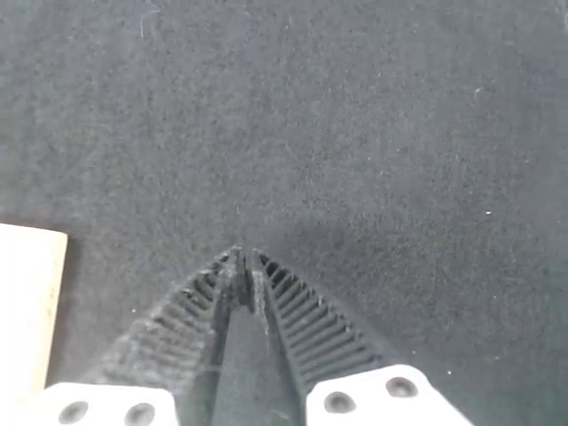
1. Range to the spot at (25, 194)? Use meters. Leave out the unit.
0.143
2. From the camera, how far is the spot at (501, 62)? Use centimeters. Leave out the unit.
15.8
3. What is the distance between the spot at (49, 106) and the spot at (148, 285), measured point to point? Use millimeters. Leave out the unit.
73
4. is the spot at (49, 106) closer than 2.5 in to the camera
no
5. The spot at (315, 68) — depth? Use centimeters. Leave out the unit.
15.2
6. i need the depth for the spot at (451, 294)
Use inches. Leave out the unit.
6.0
